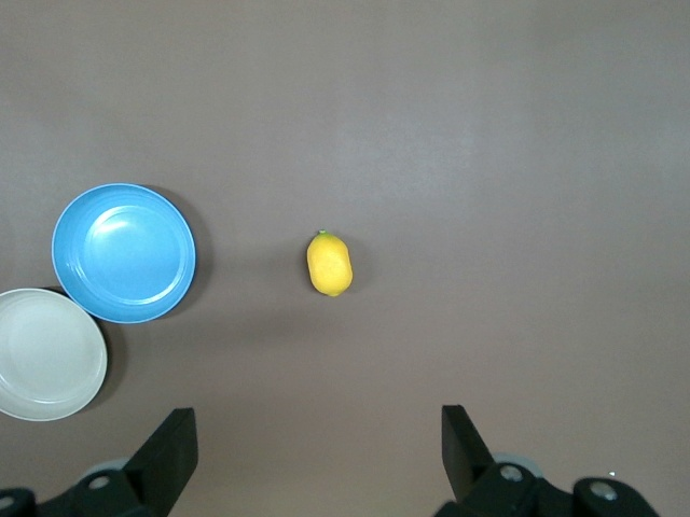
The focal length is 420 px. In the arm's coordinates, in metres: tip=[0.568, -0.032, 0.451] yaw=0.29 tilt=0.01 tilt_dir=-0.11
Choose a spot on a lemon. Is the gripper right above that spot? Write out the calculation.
Lemon: pixel (329, 264)
Spot straight below the gripper: (332, 270)
Offset right in the picture ~ -0.005 m
Offset up in the picture ~ 0.008 m
Picture right, in the arm's axes = (cos(yaw), sin(yaw)) = (cos(0.29), sin(0.29)) = (0.958, 0.286)
Picture up, in the arm's axes = (-sin(yaw), cos(yaw)) = (-0.286, 0.958)
Move = offset right * picture right + offset up * picture up = -0.005 * (0.958, 0.286) + 0.008 * (-0.286, 0.958) = (-0.007, 0.006) m
Target = tip + move = (0.568, -0.032) + (-0.007, 0.006) = (0.561, -0.026) m
Distance to move = sqrt((-0.007)**2 + 0.006**2) = 0.009 m
Lined up (within 0.02 m)? 0.009 < 0.02, so yes
